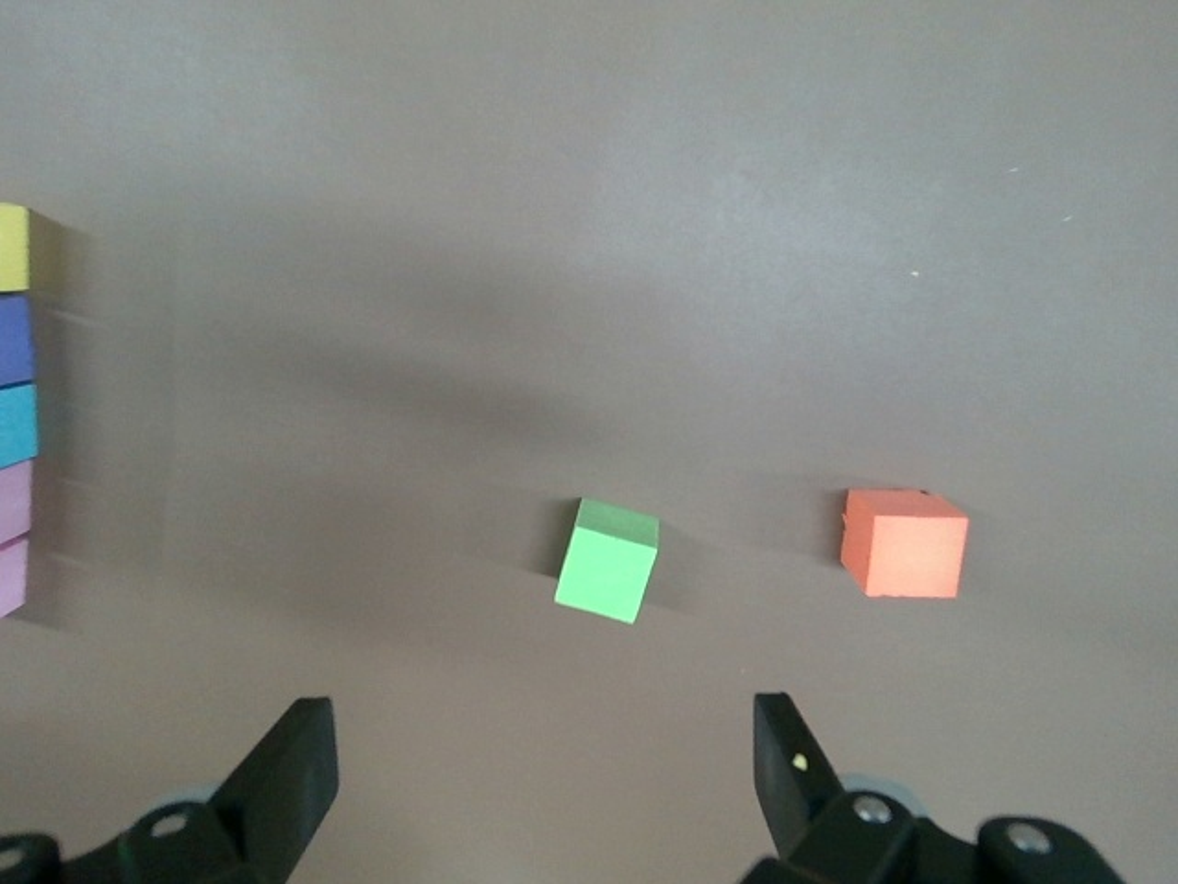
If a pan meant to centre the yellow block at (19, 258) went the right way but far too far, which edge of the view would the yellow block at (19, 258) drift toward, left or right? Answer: right
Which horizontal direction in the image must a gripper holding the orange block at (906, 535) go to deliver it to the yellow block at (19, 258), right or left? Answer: left
